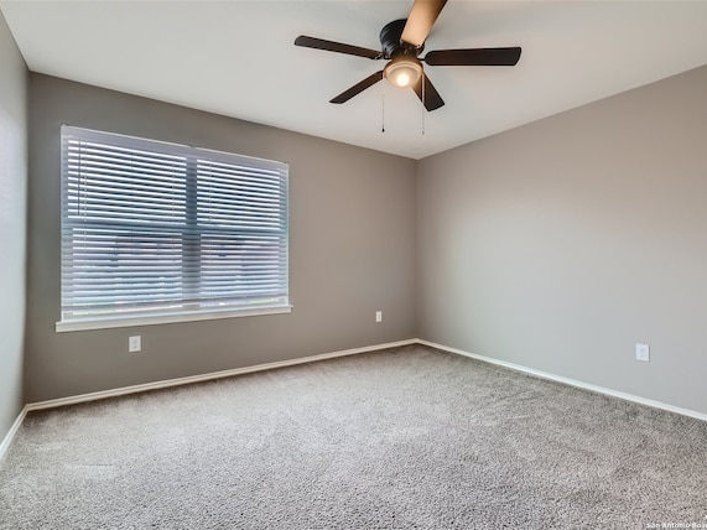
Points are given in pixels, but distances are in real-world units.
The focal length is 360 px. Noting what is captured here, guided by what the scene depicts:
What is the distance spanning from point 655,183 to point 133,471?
370 cm

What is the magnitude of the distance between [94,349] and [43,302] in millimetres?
466

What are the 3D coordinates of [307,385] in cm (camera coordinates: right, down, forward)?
(-38, 101, 302)

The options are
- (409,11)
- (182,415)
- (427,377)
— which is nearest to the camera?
(409,11)

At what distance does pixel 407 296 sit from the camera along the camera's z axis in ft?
14.6

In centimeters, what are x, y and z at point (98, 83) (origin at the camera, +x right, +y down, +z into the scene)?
(-186, -133, 270)

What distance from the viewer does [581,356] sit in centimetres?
293

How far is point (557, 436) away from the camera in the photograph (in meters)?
2.11

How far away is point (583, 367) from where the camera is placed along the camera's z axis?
291cm

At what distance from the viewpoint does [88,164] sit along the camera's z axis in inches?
107

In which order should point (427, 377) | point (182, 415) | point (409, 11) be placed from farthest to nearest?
point (427, 377), point (182, 415), point (409, 11)

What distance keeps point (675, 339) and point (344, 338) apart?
110 inches

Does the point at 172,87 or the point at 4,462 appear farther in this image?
the point at 172,87

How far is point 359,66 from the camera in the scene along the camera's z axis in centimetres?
237

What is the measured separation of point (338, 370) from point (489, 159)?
8.49 ft

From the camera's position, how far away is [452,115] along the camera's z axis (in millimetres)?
3126

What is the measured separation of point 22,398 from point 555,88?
14.1ft

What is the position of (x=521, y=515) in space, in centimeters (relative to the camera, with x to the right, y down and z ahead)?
(69, 103, 146)

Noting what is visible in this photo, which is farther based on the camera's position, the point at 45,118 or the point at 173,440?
the point at 45,118

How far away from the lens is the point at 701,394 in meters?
2.31

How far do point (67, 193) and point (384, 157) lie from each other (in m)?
2.99

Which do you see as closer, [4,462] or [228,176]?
[4,462]

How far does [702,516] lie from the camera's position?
1433 mm
